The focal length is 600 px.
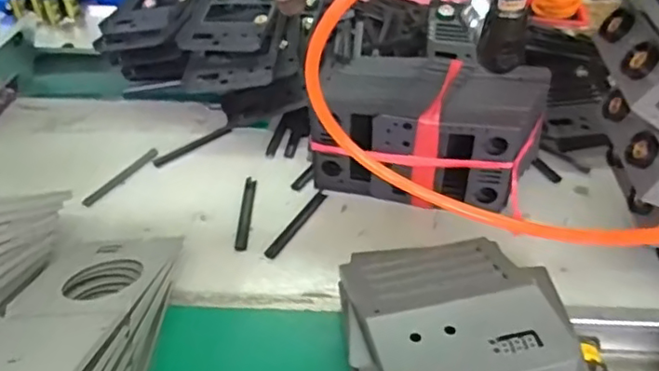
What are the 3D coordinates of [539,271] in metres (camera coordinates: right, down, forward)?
(0.256, 0.105, 0.729)

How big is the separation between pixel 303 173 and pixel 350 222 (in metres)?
0.127

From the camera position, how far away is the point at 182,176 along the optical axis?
93.8 centimetres

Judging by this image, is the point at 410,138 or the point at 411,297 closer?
the point at 411,297

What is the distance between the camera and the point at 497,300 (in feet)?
1.922

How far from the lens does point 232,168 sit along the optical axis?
945 mm

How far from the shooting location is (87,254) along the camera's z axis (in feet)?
2.418

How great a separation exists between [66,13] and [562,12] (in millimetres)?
961

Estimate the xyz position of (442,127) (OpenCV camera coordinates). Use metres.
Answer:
(0.148, -0.076, 0.782)

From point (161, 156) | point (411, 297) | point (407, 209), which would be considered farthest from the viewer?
point (161, 156)

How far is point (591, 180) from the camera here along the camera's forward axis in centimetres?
89.5

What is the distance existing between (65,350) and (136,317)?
9.2 centimetres

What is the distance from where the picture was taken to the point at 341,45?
1.140 meters

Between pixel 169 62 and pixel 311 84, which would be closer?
pixel 311 84

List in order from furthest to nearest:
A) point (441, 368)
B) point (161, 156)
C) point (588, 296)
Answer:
point (161, 156) > point (588, 296) > point (441, 368)

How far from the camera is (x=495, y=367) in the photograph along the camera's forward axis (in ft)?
1.733

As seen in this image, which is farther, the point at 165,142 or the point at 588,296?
the point at 165,142

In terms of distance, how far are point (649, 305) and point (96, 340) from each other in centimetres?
64.6

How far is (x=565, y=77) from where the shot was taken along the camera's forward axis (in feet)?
3.381

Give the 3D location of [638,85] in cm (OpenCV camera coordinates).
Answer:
(32.2, -10.4, 62.1)

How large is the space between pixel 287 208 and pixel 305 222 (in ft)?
0.131

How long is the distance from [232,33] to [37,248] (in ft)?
1.590

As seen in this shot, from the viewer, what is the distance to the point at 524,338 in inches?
21.65
